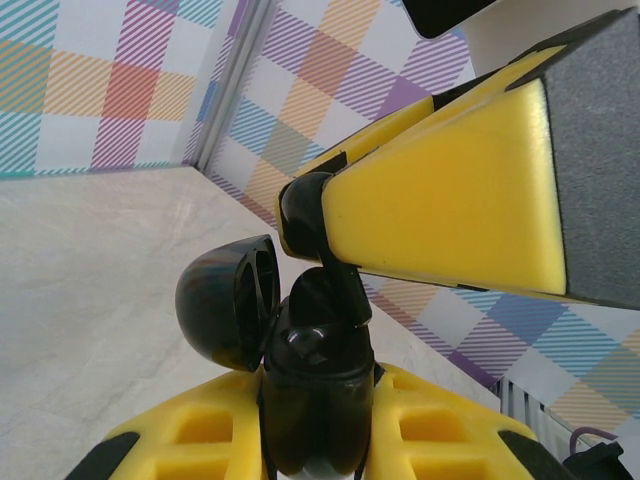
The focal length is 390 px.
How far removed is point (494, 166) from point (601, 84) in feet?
0.079

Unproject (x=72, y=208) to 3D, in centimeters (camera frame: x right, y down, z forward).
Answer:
(-32.4, -4.4, 52.1)

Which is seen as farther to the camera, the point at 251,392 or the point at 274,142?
the point at 274,142

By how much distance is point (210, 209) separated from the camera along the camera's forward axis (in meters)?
0.695

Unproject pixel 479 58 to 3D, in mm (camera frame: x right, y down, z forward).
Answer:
(57, -63, 134)

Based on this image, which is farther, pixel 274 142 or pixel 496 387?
pixel 274 142

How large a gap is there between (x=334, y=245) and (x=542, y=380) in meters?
0.750

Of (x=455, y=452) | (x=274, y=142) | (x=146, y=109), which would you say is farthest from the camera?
(x=274, y=142)

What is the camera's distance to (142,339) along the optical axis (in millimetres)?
402

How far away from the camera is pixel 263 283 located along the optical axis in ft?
0.295

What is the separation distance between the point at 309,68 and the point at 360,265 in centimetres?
73.9

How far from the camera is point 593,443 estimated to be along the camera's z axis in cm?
63.8

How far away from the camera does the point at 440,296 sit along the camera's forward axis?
714 millimetres

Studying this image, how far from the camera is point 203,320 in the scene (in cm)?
6.7

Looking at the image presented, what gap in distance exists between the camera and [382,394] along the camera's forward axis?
2.79 inches

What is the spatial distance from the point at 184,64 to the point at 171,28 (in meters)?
0.070

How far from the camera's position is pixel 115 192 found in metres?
0.598

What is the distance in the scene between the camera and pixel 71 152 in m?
0.598

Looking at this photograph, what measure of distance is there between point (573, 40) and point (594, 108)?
18 mm

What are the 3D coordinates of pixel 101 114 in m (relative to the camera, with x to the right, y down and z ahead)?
(-0.331, -0.197, 0.605)

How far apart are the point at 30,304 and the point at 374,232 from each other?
423mm

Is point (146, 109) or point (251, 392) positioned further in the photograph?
point (146, 109)

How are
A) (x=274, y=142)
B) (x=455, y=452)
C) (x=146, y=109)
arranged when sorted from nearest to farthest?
(x=455, y=452), (x=146, y=109), (x=274, y=142)
